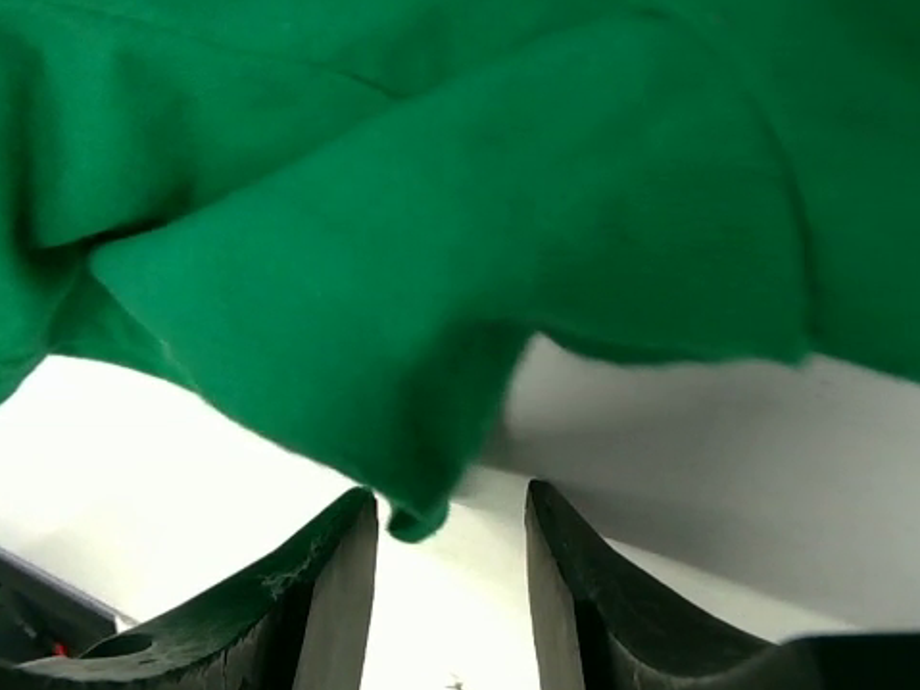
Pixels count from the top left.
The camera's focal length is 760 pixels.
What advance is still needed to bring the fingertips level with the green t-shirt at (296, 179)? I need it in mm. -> 25
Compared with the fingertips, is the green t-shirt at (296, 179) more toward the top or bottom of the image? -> top
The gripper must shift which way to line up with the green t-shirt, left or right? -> left
